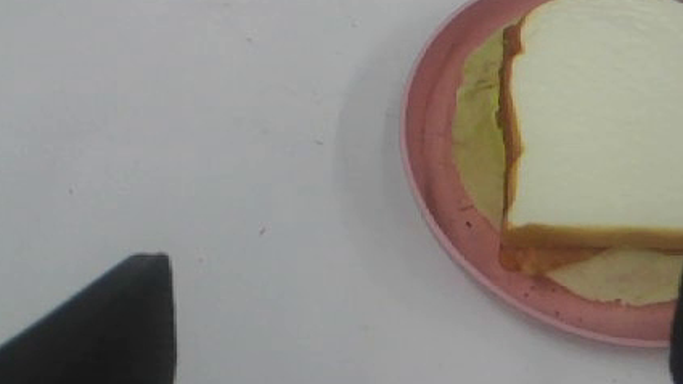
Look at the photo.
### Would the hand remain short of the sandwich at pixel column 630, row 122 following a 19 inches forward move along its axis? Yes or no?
no

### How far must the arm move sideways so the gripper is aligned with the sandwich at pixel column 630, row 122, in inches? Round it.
right 4 inches

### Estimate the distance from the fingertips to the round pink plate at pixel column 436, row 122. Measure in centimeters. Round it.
29 centimeters

